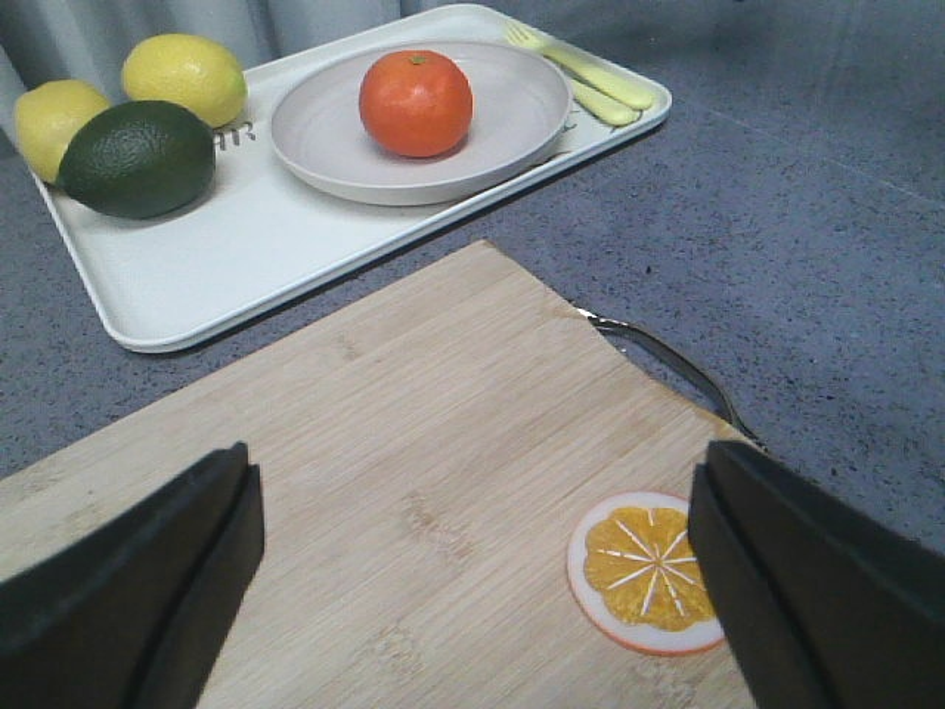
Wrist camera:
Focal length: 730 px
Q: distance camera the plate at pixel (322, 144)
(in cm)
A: Around 49.1 cm.
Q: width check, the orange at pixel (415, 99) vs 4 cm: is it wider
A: Yes
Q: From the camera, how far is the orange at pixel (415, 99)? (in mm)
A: The depth is 429 mm.
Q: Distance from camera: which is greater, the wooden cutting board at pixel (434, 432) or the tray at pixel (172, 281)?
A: It would be the tray.
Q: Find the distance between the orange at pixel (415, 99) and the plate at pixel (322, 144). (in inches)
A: Around 3.6 in.
